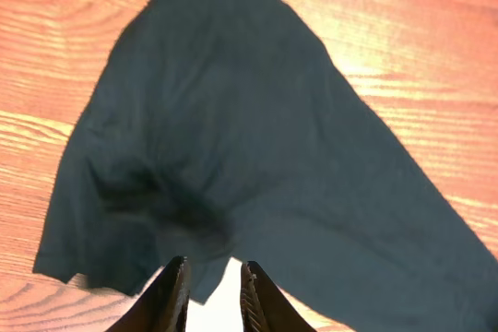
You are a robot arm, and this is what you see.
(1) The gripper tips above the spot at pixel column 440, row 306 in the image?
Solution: Yes
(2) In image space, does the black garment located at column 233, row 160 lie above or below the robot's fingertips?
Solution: Above
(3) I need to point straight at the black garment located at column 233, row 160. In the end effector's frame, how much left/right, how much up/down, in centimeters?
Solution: Right: 1.7 cm, down: 5.7 cm
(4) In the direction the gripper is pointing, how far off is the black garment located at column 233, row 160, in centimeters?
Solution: 21.0 cm
